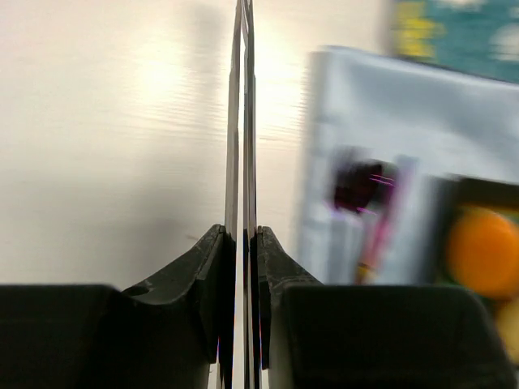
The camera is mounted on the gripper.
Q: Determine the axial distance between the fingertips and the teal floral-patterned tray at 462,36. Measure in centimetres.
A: 20.2
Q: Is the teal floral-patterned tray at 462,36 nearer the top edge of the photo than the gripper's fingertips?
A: yes
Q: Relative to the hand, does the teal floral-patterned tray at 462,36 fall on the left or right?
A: right
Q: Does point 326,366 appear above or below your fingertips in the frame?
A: below
